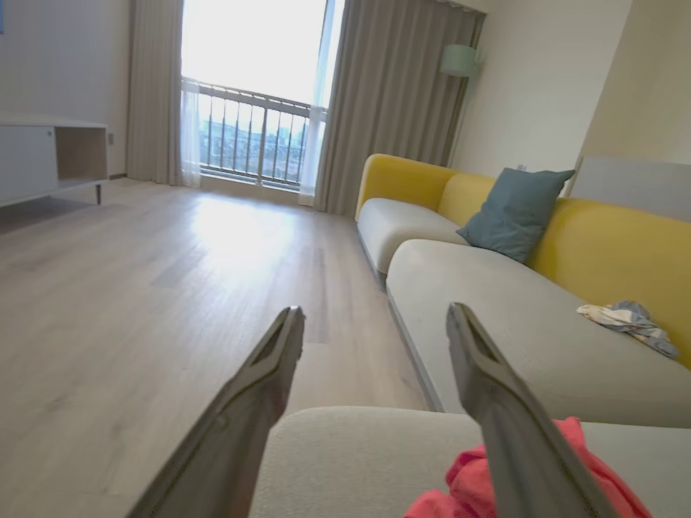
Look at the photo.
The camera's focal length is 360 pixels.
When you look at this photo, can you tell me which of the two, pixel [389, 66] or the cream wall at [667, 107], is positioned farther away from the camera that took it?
The farther one is pixel [389, 66].
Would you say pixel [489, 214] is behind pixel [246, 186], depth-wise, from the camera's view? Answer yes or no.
No.
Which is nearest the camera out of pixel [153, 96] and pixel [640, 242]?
Pixel [640, 242], by the look of it.
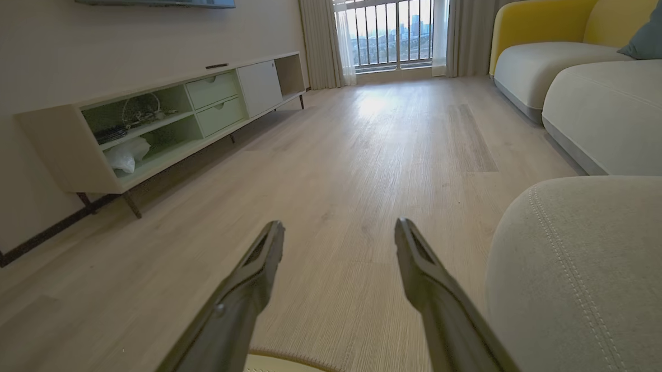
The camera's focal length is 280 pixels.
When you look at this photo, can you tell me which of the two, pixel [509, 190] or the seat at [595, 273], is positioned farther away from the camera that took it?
The farther one is pixel [509, 190].
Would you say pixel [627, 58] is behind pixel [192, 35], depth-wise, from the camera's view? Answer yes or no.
No.
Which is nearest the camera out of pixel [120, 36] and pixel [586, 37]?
Pixel [120, 36], by the look of it.
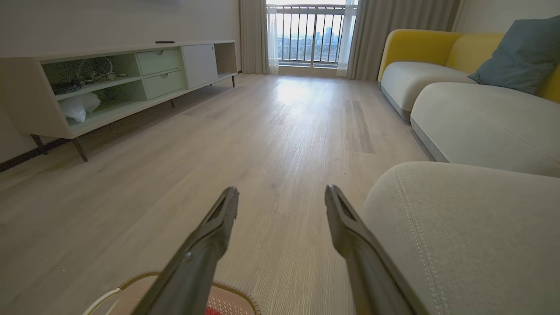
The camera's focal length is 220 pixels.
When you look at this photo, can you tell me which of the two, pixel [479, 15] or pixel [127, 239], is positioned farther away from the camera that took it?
The farther one is pixel [479, 15].
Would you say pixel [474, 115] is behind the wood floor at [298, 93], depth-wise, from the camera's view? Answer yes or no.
No.
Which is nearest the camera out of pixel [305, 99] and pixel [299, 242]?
Pixel [299, 242], by the look of it.
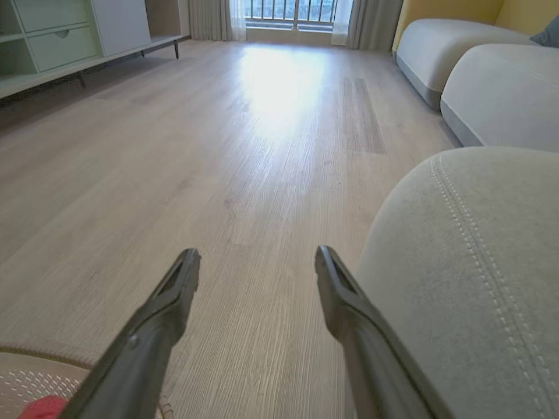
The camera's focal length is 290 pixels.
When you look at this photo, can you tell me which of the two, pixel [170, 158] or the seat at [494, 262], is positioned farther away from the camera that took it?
The farther one is pixel [170, 158].
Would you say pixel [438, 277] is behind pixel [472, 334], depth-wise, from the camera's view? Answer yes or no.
Yes.
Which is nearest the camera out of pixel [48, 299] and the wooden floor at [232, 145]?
Pixel [48, 299], by the look of it.
